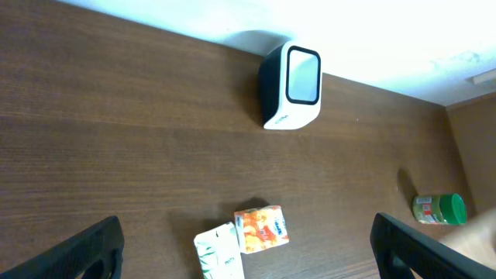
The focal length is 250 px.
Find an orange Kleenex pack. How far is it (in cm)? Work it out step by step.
Location: (260, 224)
Edges: (257, 209), (265, 249)
Span in the image = √((265 − 257)² + (249 − 209)²) = 41 px
Physical span ≈ 5.3 cm
Depth = focal length × physical span ÷ span in the image = 250 × 5.3 ÷ 41 = 32.3 cm
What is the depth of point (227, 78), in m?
0.41
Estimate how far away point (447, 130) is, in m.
0.85
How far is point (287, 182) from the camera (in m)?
0.42
